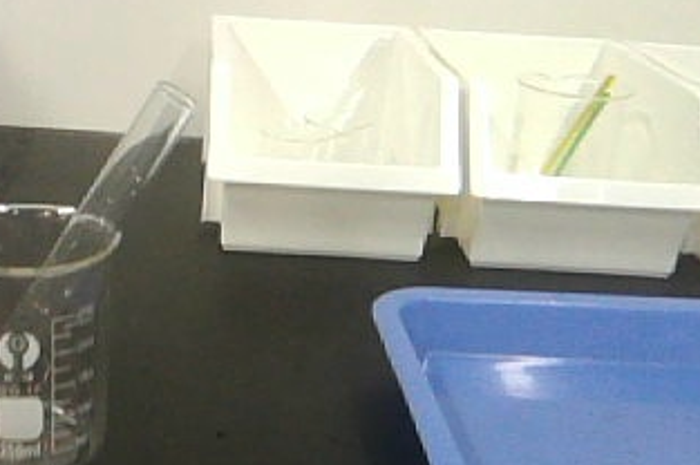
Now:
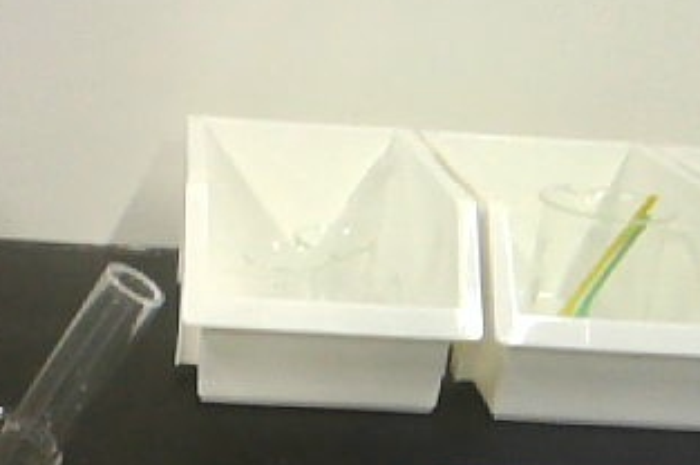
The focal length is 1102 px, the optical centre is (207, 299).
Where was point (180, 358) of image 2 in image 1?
[205, 215]
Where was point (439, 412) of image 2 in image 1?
[425, 260]
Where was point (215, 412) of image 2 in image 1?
[236, 257]
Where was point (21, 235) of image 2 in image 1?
[63, 125]
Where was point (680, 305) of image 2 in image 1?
[637, 172]
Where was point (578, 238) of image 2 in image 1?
[550, 115]
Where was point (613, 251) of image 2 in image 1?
[579, 124]
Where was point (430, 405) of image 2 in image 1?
[417, 254]
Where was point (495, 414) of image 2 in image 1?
[472, 262]
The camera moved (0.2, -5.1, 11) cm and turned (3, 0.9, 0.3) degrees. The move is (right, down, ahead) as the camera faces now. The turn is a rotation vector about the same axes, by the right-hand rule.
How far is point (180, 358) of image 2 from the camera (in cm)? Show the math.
In image 1: (205, 215)
Lens distortion: small
With the camera's turn undone = (205, 215) rotated by (-3, -0.9, -0.3) degrees = (187, 273)
Parallax in y = 273 - 358 = -85 px
Pixels from centre = 273 - 299 = -26 px
Depth = (focal length * move down - pixels from centre * move ahead) / parallax = (1102 * (-5.1) - (-26) * 11) / (-85) = (-5620.2 - (-286)) / (-85) = -5334.2 / (-85) = 62.8 cm
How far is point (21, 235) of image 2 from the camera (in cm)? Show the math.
In image 1: (63, 125)
Lens distortion: small
With the camera's turn undone = (63, 125) rotated by (-3, -0.9, -0.3) degrees = (46, 184)
Parallax in y = 184 - 235 = -51 px
Pixels from centre = 184 - 299 = -115 px
Depth = (focal length * move down - pixels from centre * move ahead) / parallax = (1102 * (-5.1) - (-115) * 11) / (-51) = (-5620.2 - (-1265)) / (-51) = -4355.2 / (-51) = 85.4 cm
